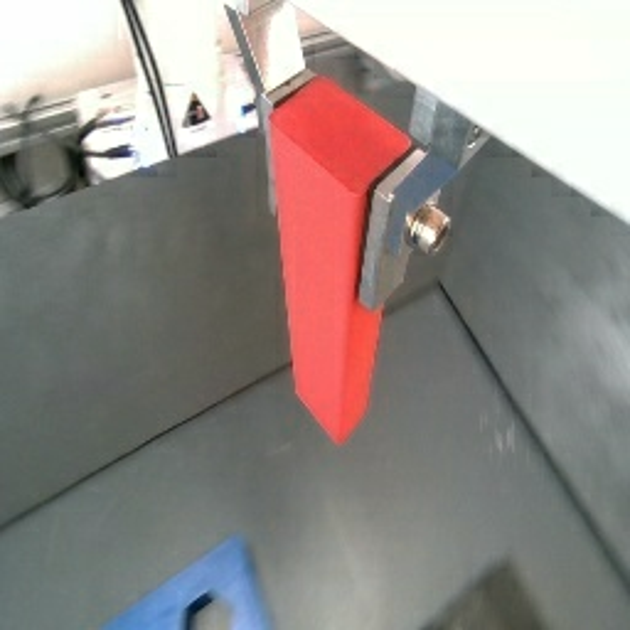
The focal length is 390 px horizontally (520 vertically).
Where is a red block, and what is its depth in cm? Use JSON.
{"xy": [328, 148], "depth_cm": 12.2}
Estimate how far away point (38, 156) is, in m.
0.73
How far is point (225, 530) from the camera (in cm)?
39.4
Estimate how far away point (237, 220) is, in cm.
42.0
